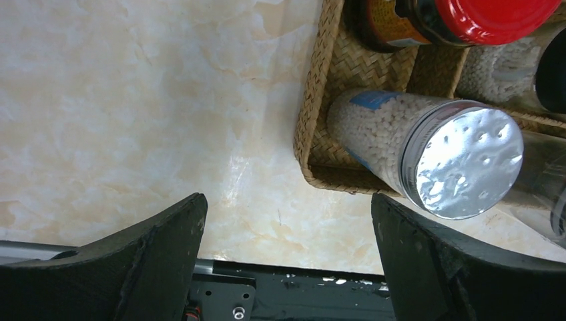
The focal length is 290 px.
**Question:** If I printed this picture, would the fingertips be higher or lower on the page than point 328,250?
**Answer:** The fingertips are higher in the picture.

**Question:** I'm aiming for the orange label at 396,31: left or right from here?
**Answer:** Confirmed: right.

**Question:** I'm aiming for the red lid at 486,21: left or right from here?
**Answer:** Confirmed: right.

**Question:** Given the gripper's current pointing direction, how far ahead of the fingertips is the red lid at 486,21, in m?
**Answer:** 0.050 m ahead.

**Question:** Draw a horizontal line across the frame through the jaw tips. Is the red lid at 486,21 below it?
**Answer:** No.

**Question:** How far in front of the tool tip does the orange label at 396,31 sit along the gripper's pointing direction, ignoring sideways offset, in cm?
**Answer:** Still 10.2 cm.

